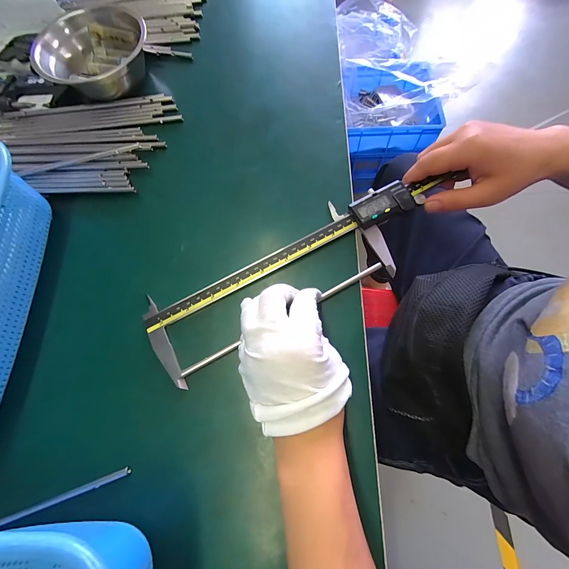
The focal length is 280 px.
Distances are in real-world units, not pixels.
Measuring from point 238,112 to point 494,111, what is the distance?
4.805 feet

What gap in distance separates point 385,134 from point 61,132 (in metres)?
0.805

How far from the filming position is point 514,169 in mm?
232

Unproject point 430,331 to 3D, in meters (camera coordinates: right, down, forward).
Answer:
(0.169, 0.054, 0.324)

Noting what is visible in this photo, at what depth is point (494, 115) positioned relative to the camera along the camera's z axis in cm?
121.5

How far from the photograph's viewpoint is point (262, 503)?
0.221 m

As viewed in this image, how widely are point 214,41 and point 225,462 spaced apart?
1.587 feet

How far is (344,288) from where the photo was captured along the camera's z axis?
25.7cm

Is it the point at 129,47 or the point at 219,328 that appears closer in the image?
the point at 219,328

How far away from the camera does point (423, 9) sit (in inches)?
57.28

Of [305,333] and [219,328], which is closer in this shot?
[305,333]

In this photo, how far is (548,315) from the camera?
0.704 feet

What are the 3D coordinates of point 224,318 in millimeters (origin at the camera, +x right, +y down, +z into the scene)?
(-54, 31, 261)

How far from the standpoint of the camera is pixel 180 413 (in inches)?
9.57

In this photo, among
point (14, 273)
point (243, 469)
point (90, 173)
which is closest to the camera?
point (243, 469)

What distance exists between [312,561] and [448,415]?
0.775 feet

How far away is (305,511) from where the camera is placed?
0.581ft

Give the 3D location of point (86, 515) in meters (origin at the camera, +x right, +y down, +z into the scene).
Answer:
(-0.147, 0.171, 0.222)

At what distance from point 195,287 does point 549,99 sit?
172.9 centimetres

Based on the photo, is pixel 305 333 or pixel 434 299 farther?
pixel 434 299

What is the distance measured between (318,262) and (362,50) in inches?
51.72

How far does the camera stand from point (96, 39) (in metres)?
0.342

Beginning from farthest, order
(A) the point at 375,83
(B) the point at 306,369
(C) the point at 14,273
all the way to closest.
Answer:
1. (A) the point at 375,83
2. (C) the point at 14,273
3. (B) the point at 306,369
